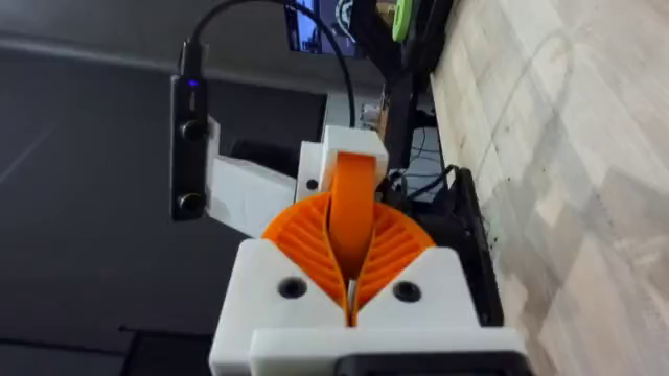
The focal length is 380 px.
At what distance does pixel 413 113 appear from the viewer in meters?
0.902

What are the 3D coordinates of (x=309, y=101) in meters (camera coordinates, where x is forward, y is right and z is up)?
(3.073, -0.230, 0.646)

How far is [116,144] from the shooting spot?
2738 mm

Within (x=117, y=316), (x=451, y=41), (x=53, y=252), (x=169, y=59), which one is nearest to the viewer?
(x=451, y=41)

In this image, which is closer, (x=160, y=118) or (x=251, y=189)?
(x=251, y=189)

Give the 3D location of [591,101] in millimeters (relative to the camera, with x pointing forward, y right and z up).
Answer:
(275, 182, 58)

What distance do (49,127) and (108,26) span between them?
898 mm

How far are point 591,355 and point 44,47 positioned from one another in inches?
163.45

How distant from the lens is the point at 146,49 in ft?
10.206

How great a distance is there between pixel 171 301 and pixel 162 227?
19.36 inches

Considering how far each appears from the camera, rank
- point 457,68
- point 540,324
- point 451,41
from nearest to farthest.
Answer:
point 540,324, point 457,68, point 451,41

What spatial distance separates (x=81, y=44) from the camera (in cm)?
314.1

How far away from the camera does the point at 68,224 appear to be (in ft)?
7.698

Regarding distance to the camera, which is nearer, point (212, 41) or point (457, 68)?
point (457, 68)

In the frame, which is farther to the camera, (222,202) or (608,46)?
(222,202)

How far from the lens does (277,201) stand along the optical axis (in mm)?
296

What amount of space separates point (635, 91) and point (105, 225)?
8.810 ft

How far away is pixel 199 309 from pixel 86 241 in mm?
850

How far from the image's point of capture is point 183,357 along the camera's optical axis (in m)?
1.672

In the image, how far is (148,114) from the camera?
2927mm

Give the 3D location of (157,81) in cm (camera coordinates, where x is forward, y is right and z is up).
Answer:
(313.6, -148.6, 82.4)

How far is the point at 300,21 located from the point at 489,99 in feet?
3.982

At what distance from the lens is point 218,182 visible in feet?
1.068
